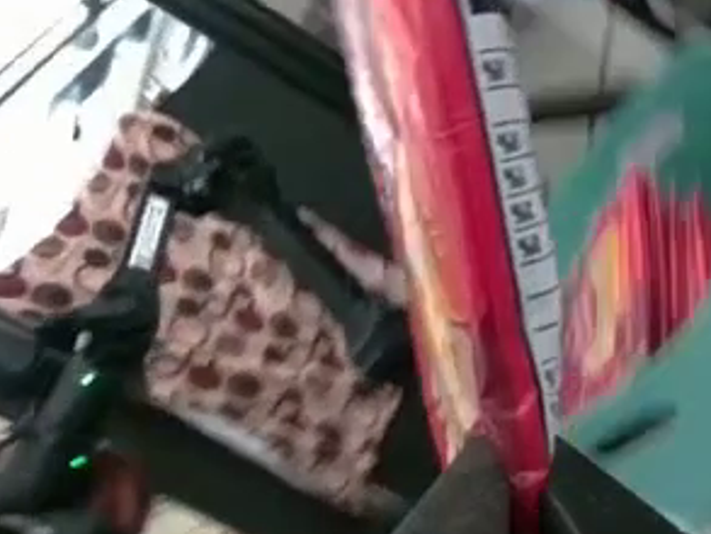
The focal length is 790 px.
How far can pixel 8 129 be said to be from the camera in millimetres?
3242

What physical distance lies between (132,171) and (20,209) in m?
0.70

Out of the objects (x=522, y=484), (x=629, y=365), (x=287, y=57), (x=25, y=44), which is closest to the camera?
(x=522, y=484)

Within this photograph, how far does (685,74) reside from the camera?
49.9 centimetres

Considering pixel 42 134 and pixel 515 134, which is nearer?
pixel 515 134

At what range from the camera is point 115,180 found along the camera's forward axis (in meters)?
2.62

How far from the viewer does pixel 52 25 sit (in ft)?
11.33

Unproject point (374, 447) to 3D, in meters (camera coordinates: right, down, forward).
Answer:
(0.066, 0.583, 2.491)

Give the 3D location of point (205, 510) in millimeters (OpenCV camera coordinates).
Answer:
(-413, 677, 2164)

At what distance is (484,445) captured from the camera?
94 mm

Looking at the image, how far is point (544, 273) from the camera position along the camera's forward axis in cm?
9.5

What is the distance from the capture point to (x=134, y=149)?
270.7cm

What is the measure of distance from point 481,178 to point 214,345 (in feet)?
7.91

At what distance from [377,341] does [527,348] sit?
69.4cm

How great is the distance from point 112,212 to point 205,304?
1.348 ft

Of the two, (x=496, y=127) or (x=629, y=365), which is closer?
(x=496, y=127)

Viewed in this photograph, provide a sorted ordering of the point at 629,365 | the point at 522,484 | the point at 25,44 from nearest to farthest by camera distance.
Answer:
the point at 522,484 → the point at 629,365 → the point at 25,44

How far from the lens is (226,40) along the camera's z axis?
60.1 cm

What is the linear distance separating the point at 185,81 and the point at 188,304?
0.93 metres

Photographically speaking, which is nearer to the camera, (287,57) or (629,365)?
(629,365)

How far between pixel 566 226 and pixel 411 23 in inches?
19.94

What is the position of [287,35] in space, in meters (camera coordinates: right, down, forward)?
(-0.048, -0.169, 0.598)

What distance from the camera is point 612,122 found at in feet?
1.80
